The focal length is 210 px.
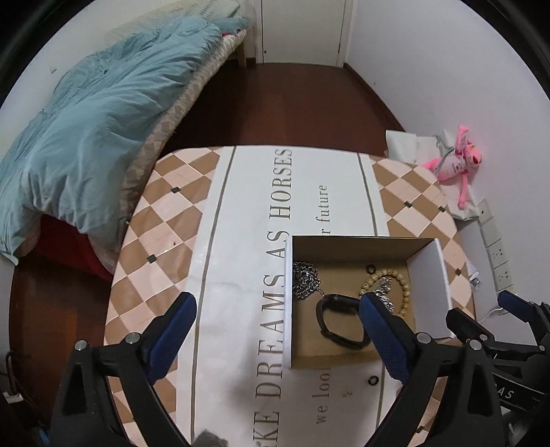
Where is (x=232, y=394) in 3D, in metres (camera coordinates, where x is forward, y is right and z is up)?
(0.184, -0.050, -0.181)

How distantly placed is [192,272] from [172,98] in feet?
1.604

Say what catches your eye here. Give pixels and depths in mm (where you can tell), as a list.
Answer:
- wooden bead bracelet (402, 285)
- black band (325, 320)
- open cardboard box (430, 292): 196 mm
- small black ring (373, 381)
- table (241, 206): 296 mm
- dark wood floor (292, 103): 1217 mm

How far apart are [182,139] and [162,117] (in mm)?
708

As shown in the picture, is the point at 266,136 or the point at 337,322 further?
the point at 266,136

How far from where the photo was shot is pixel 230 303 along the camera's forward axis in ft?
0.768

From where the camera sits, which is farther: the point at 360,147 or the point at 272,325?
the point at 360,147

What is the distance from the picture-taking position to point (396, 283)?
242 millimetres

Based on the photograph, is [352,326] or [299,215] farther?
[299,215]

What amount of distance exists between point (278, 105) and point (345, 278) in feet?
4.313

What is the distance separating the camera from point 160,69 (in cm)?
38.6

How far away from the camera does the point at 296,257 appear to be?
24.2 centimetres

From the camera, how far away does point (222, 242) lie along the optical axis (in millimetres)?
270

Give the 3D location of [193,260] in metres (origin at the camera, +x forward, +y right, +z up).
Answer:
(0.258, -0.108, -0.035)

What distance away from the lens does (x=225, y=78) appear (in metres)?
1.484

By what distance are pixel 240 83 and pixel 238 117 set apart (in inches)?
23.29

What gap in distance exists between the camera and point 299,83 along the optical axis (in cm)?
139.7

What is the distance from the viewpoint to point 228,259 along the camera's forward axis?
0.851 ft
